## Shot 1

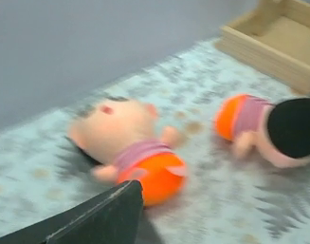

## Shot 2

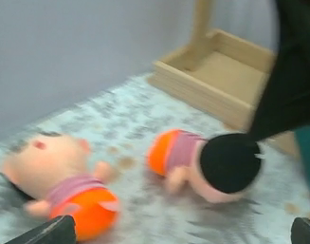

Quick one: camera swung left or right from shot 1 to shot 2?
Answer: right
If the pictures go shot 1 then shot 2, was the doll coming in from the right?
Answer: yes
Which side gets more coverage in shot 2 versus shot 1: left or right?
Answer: right
